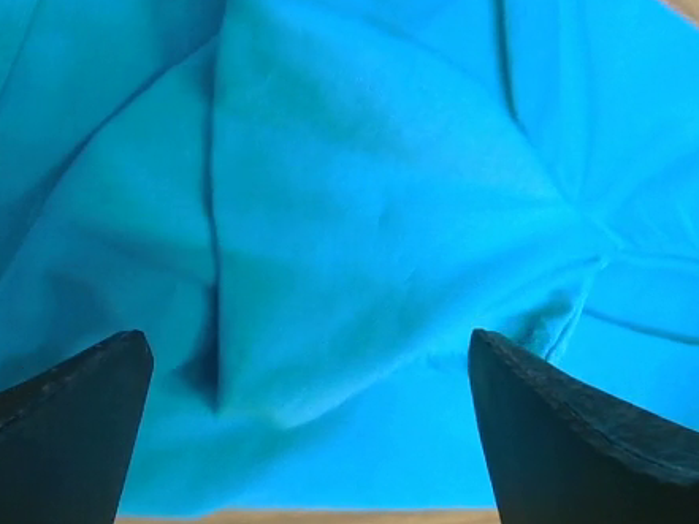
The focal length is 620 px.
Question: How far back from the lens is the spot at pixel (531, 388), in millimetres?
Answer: 107

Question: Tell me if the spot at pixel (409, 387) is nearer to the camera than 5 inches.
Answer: No.

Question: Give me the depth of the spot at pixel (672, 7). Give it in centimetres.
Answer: 24.6

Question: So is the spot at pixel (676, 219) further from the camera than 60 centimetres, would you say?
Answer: No.

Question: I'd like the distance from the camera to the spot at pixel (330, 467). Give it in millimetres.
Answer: 230

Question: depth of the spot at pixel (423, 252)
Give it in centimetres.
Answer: 19.8

